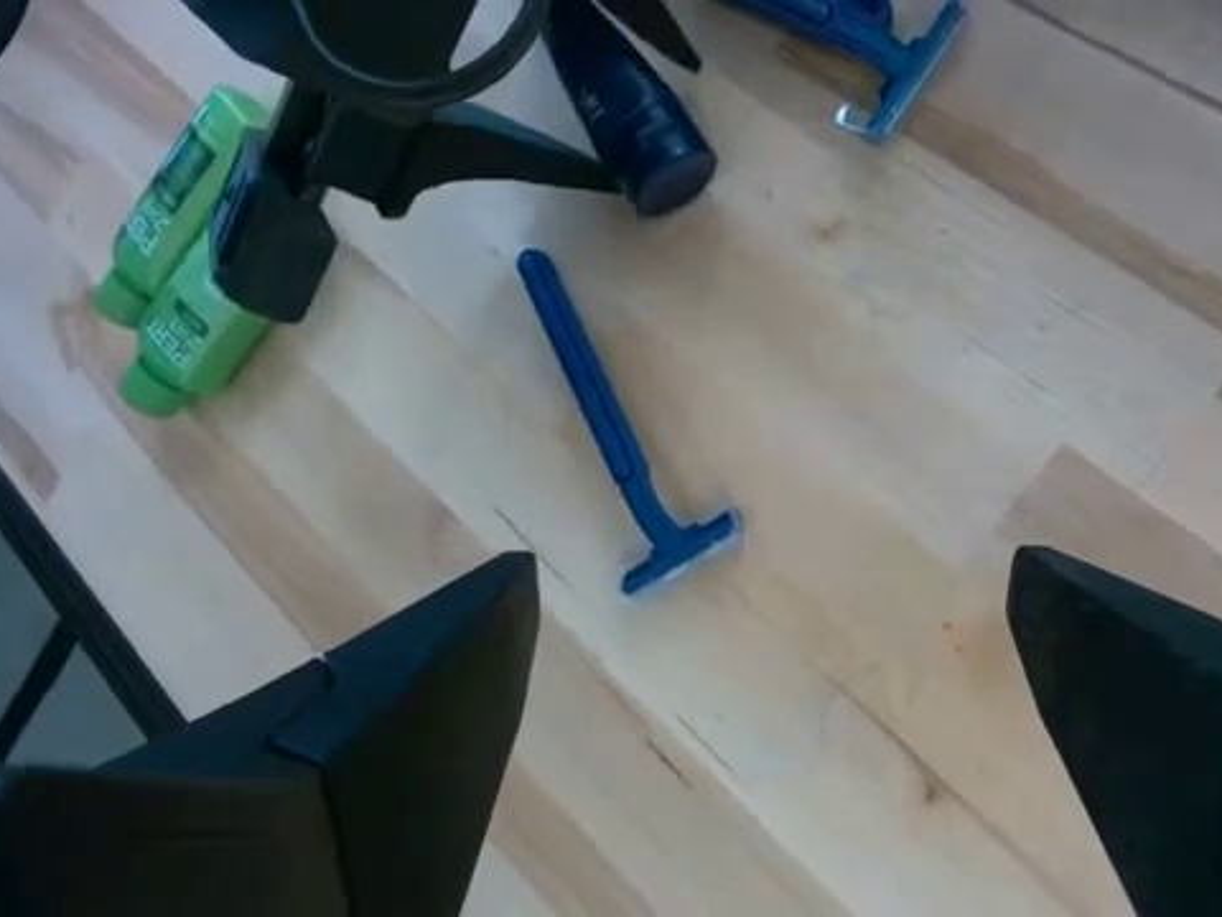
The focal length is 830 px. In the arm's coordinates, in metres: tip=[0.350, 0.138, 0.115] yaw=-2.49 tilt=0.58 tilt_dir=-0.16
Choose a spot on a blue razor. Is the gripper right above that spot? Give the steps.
Blue razor: pixel (681, 543)
Spot straight below the gripper: (945, 549)
Error right in the image ≈ -0.072 m
Error up in the image ≈ 0.001 m
Image right, in the arm's axes = (cos(yaw), sin(yaw)) = (cos(-2.49), sin(-2.49)) = (-0.795, -0.606)
Image up, in the arm's axes = (-sin(yaw), cos(yaw)) = (0.606, -0.795)
Move = error right × image right + error up × image up = -0.072 × (-0.795, -0.606) + 0.001 × (0.606, -0.795) = (0.058, 0.043) m
Goal = tip + move = (0.350, 0.138) + (0.058, 0.043) = (0.408, 0.181) m
Distance to move = √(0.058² + 0.043²) = 0.072 m
Lined up (within 0.02 m)? 0.072 ≥ 0.02, so no
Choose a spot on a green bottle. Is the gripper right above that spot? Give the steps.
Green bottle: pixel (166, 225)
Spot straight below the gripper: (945, 549)
Error right in the image ≈ -0.268 m
Error up in the image ≈ 0.111 m
Image right, in the arm's axes = (cos(yaw), sin(yaw)) = (cos(-2.49), sin(-2.49)) = (-0.795, -0.606)
Image up, in the arm's axes = (-sin(yaw), cos(yaw)) = (0.606, -0.795)
Move = error right × image right + error up × image up = -0.268 × (-0.795, -0.606) + 0.111 × (0.606, -0.795) = (0.280, 0.074) m
Goal = tip + move = (0.350, 0.138) + (0.280, 0.074) = (0.630, 0.212) m
Distance to move = √(0.280² + 0.074²) = 0.290 m
Lined up (within 0.02 m)? 0.290 ≥ 0.02, so no
